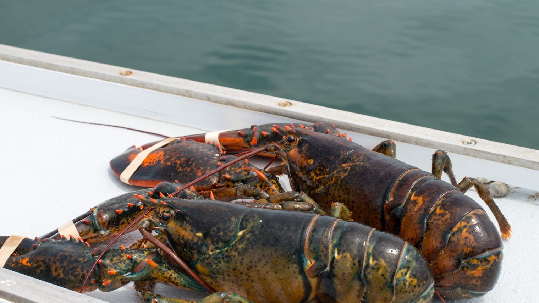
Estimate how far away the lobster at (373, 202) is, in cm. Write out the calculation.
Edges: (275, 127), (495, 285)
Actual size ≈ 16.6 cm
Size in pixels = sqrt((495 - 275)^2 + (285 - 127)^2) = 271 px
Focal length ≈ 1060 px
Distance from the camera = focal length * actual size / size in pixels = 1060 * 16.6 / 271 = 64.9 cm
